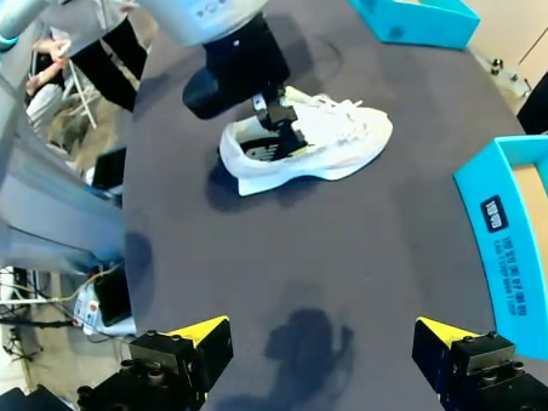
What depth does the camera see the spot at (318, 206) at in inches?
approx. 16.1 in
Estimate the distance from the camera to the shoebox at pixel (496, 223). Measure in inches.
approx. 11.6 in
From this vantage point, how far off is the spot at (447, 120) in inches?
approx. 17.3 in
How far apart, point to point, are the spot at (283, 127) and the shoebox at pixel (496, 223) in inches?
approx. 14.2 in
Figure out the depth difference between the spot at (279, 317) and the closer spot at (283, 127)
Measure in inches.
approx. 3.6 in
